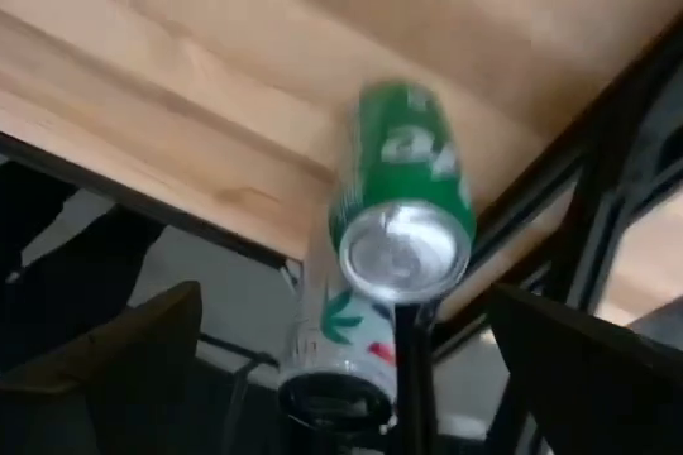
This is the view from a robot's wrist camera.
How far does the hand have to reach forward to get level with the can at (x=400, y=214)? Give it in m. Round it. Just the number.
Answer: 0.06
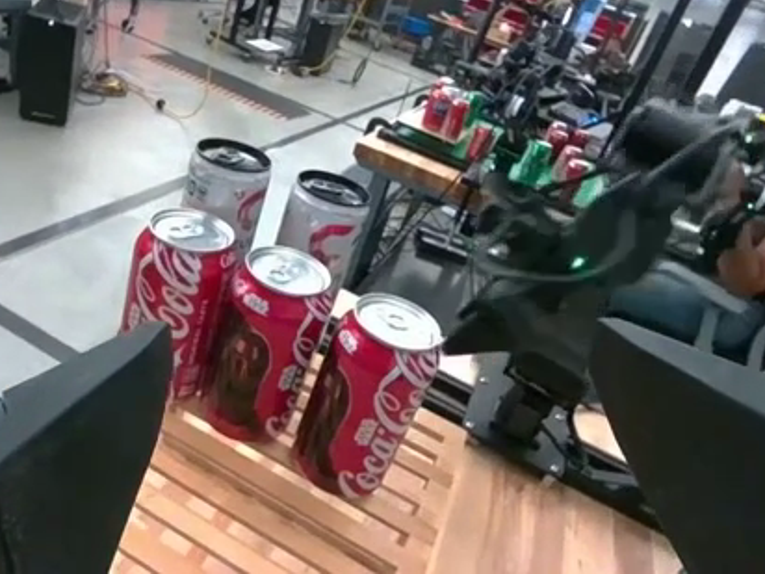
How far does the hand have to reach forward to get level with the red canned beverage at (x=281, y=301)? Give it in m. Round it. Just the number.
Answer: 0.22
